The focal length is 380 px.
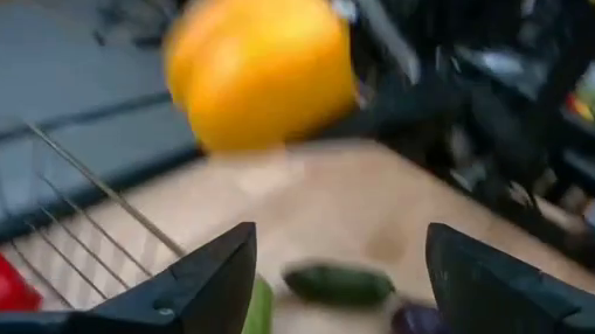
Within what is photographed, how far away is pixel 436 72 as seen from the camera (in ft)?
0.624

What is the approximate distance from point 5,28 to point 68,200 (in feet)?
9.296

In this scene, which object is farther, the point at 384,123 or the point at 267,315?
the point at 267,315

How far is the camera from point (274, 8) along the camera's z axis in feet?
0.488

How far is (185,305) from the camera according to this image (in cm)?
6.1

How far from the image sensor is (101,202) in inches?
16.61

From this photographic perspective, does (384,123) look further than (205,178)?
No

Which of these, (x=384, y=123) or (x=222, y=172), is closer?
(x=384, y=123)

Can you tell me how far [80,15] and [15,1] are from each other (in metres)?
0.417

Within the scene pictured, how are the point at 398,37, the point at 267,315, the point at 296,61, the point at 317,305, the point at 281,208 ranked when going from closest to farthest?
1. the point at 296,61
2. the point at 398,37
3. the point at 267,315
4. the point at 317,305
5. the point at 281,208

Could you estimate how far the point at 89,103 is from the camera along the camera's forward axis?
7.021ft

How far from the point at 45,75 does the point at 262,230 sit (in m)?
2.335

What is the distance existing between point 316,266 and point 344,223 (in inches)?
5.35

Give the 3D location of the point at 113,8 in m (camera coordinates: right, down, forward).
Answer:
(-1.534, -1.323, 3.216)

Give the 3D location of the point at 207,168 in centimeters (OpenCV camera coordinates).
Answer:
(-12.3, 0.3, 52.4)

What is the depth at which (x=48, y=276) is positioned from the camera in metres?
0.343

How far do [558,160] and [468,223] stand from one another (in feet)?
1.559

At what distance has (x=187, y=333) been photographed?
0.201ft

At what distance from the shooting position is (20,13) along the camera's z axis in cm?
272.7

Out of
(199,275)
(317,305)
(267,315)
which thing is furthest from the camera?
(317,305)

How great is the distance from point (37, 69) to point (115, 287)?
242.6cm

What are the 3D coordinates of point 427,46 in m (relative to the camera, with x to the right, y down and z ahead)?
(0.070, -0.065, 0.202)

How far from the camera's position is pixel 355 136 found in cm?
17.0
